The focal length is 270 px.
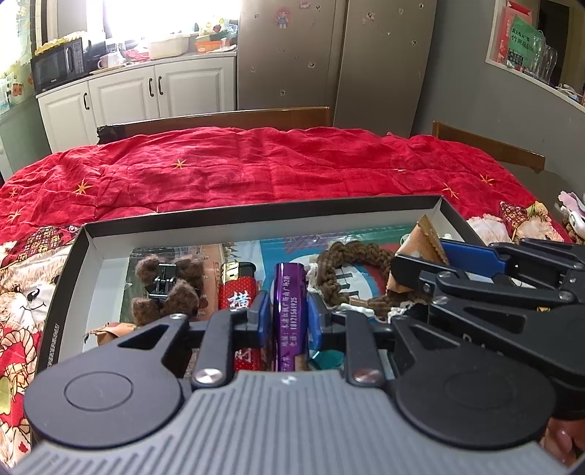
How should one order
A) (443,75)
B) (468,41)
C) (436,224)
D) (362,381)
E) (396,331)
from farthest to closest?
(443,75) > (468,41) > (436,224) > (396,331) > (362,381)

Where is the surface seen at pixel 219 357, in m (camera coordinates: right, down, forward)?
(-0.019, 0.034, 0.066)

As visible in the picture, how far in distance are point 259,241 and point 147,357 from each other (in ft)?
0.510

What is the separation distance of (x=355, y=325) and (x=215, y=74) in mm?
1547

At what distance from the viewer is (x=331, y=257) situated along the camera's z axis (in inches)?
7.43

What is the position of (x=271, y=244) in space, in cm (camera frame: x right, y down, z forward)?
(-1.4, 1.0, 21.2)

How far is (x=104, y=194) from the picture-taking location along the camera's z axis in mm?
257

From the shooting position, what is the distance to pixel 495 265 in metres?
0.130

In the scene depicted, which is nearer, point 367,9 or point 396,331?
point 396,331

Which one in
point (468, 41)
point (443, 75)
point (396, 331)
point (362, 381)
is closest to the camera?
point (362, 381)

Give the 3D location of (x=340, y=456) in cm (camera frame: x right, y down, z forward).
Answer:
(0.9, 3.9, 3.5)

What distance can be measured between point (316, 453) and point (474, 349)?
0.057m

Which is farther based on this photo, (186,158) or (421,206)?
(186,158)

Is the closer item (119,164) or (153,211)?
(153,211)

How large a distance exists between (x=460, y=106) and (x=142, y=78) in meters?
1.660

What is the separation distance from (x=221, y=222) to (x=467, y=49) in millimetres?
1356

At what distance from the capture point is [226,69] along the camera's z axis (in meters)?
1.264

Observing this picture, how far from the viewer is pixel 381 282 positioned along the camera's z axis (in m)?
0.192

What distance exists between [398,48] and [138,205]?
130.2 centimetres

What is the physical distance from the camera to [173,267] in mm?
155

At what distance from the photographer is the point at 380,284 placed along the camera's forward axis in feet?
0.629

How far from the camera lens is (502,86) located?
2.373 feet

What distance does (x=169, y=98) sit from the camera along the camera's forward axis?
1.309 m
